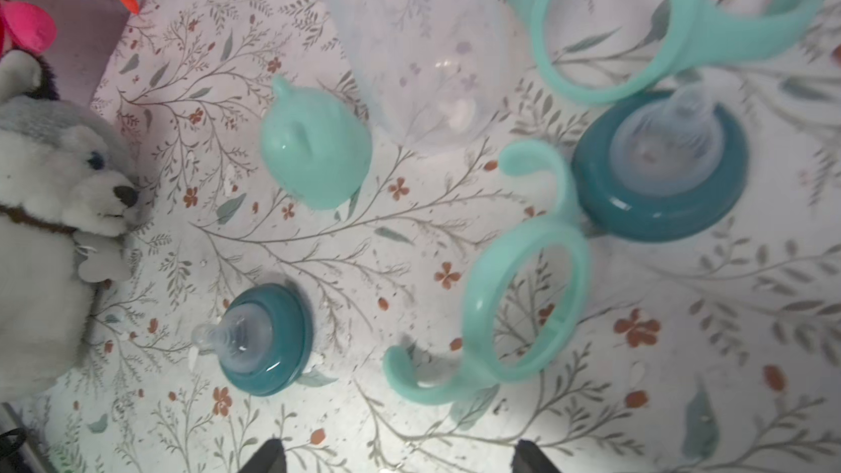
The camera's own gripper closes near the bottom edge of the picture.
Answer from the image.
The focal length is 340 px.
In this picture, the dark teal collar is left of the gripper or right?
Right
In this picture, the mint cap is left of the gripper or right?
Left
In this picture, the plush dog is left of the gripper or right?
Left
